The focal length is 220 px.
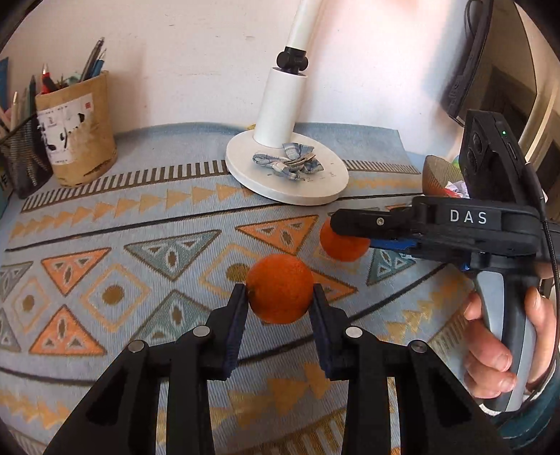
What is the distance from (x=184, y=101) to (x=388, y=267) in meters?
0.331

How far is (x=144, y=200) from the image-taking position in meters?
0.190

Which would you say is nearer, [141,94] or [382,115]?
[141,94]

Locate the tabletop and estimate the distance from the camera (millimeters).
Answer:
(98, 244), 145 millimeters

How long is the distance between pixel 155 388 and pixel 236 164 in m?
0.218

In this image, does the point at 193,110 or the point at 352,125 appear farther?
the point at 352,125

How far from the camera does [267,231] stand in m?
0.201

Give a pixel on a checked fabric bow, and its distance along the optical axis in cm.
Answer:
[289, 161], 23.1 cm

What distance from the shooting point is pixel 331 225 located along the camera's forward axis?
156mm

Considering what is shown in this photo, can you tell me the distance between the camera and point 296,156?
24.8 centimetres

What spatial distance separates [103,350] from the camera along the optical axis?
95 mm

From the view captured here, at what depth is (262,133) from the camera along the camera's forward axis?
0.264 metres

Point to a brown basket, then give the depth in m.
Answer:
(439,174), 0.310 m

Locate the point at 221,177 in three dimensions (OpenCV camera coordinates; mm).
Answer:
(-65, -56, 237)

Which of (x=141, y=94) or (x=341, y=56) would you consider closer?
(x=141, y=94)

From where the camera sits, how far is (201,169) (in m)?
0.239

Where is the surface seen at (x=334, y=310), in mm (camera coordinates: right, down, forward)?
(24, 37, 91)

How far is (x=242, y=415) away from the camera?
0.317 ft

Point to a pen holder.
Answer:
[79, 133]

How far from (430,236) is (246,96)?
297 millimetres

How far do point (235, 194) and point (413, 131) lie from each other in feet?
1.642
